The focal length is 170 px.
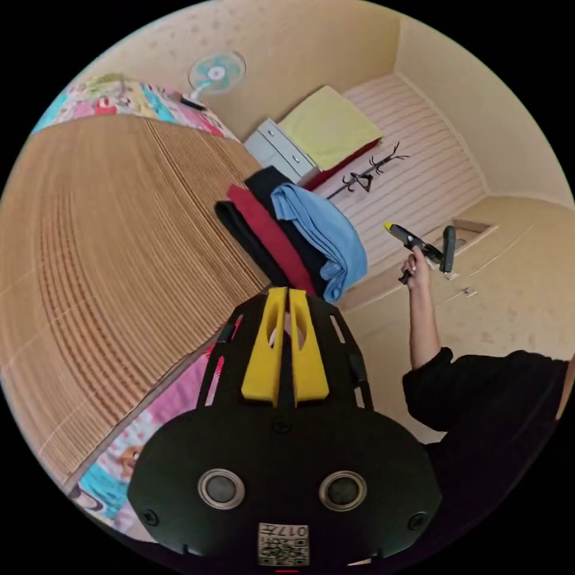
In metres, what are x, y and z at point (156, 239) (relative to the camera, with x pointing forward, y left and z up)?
(0.248, 0.249, 0.100)

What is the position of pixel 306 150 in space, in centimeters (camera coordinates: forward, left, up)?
(168.3, -22.2, 180.3)

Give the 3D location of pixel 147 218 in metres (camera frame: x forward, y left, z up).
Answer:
(0.242, 0.280, 0.148)

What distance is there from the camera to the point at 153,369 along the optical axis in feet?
0.552

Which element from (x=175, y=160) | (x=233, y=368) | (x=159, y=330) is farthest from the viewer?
(x=175, y=160)

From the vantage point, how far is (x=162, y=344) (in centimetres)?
19.6

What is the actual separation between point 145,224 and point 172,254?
8.7 cm

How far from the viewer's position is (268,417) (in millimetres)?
48

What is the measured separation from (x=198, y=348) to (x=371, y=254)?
2707mm

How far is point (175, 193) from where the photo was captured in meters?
0.323

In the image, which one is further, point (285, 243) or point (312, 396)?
point (285, 243)

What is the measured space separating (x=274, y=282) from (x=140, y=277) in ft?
1.081

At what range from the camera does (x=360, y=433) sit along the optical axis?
0.137ft

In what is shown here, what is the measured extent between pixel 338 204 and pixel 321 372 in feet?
8.349

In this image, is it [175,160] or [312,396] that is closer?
[312,396]

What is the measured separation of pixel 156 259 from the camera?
0.237 metres

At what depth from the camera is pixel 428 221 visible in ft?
6.111

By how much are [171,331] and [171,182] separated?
0.387 metres

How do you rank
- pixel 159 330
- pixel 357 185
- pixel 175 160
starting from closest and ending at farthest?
1. pixel 159 330
2. pixel 175 160
3. pixel 357 185

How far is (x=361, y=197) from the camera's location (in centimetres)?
202.8

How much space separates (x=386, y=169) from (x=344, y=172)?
0.595 m

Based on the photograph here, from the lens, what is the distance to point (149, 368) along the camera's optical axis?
0.542ft

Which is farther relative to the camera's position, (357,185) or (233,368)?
(357,185)
